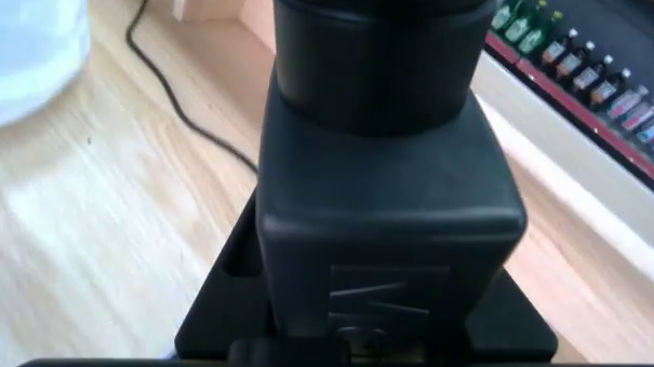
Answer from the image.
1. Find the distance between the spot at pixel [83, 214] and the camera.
Around 24.4 centimeters.
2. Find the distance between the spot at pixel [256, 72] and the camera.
Around 46.2 centimeters.
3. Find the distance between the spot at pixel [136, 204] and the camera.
Around 26.9 centimeters.
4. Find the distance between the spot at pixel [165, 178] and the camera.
Around 29.7 centimeters.
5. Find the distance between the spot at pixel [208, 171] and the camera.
Around 32.5 centimeters.
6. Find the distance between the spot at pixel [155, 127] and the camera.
Around 32.3 centimeters.
